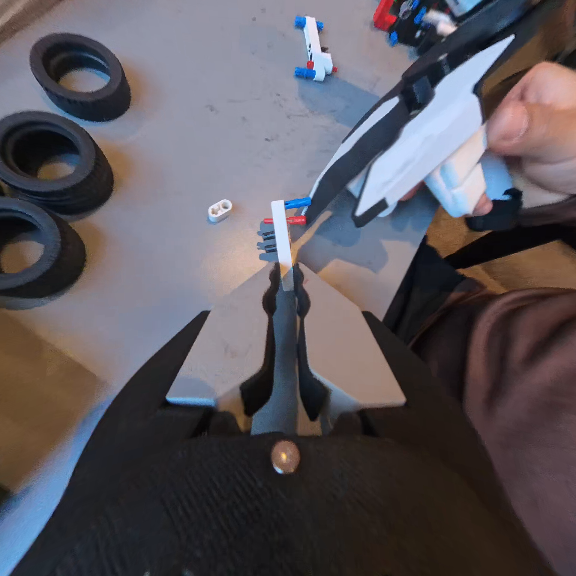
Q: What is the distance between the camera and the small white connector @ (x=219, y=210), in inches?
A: 5.9 inches from the camera.
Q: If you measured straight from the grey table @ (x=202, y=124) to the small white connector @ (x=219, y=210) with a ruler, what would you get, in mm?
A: Somewhere around 65 millimeters.
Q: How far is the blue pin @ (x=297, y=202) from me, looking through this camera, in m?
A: I'd say 0.143 meters.
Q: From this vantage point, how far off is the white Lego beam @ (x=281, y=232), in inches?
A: Somewhere near 5.7 inches.
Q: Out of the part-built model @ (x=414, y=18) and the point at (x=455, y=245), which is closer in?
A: I'd say the part-built model @ (x=414, y=18).
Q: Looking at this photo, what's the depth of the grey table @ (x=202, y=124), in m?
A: Roughly 0.162 meters.
